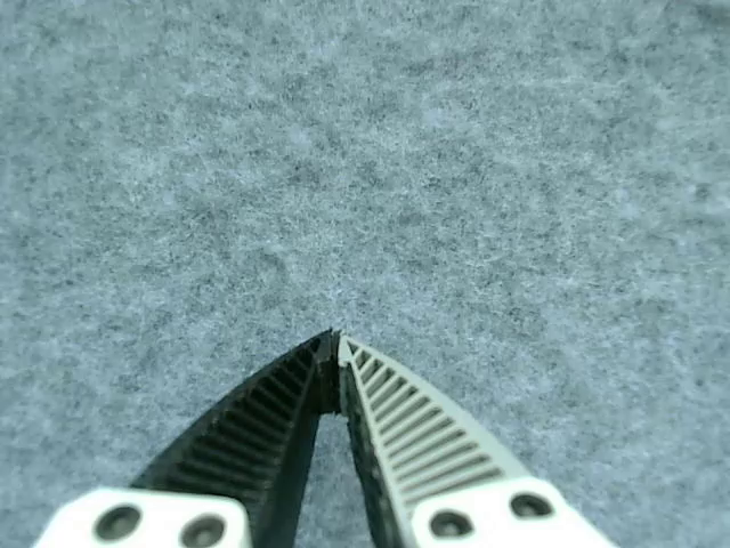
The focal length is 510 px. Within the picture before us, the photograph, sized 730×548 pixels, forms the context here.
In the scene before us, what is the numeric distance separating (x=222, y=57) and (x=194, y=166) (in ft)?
0.102

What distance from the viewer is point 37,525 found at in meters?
0.129

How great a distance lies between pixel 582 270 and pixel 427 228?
0.042 m

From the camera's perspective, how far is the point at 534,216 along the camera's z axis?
0.138 m

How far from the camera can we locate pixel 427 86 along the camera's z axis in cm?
14.1

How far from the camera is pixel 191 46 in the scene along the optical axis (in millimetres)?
141

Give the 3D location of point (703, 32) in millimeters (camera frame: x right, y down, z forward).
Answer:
(95, -67, 143)

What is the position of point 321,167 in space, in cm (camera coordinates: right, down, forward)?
(-1.2, -2.9, 13.8)

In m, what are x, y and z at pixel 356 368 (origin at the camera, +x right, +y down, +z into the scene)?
(-0.002, 0.020, 0.110)

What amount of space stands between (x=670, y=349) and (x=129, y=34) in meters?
0.167

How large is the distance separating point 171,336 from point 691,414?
5.36 inches

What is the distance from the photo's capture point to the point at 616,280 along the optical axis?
0.447 ft

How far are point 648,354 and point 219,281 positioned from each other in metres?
0.114

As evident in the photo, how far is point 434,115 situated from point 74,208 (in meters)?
0.099

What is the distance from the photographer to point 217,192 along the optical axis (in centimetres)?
13.8

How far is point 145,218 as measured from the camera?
137 millimetres

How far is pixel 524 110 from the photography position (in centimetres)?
14.1

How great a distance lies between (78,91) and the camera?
140 mm
